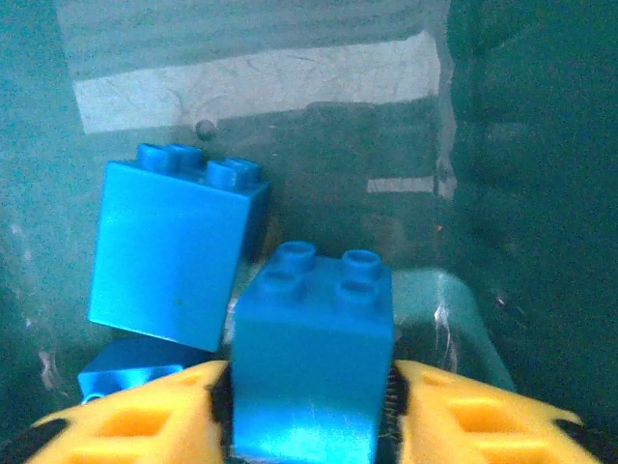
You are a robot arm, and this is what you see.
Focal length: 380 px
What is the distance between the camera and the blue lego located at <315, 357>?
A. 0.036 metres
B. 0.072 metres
B
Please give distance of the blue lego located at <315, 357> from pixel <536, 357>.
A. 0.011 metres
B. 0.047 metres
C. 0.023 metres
B
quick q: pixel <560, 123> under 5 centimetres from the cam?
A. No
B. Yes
A
